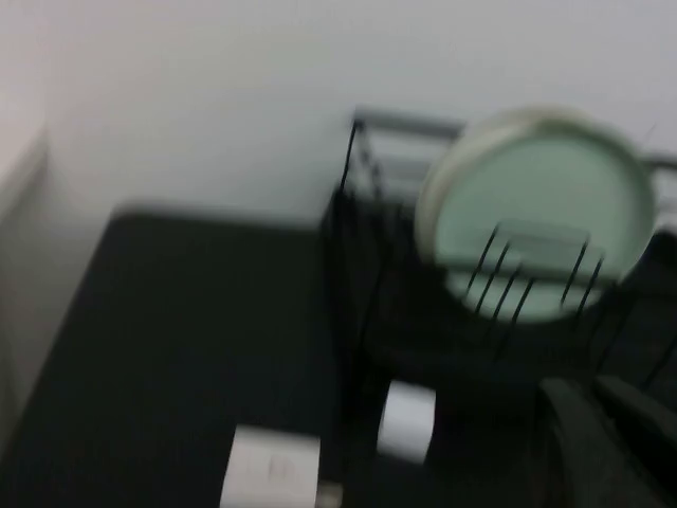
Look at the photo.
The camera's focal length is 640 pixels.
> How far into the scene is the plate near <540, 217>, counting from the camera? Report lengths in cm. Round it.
58 centimetres
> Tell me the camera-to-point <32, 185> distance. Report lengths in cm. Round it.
71 centimetres
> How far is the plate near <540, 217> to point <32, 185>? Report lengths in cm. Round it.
54 centimetres
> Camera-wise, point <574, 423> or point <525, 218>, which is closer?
Point <574, 423>
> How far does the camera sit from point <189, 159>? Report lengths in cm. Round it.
71 centimetres
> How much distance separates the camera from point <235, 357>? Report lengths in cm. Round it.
52 centimetres
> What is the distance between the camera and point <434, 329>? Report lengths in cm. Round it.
58 centimetres
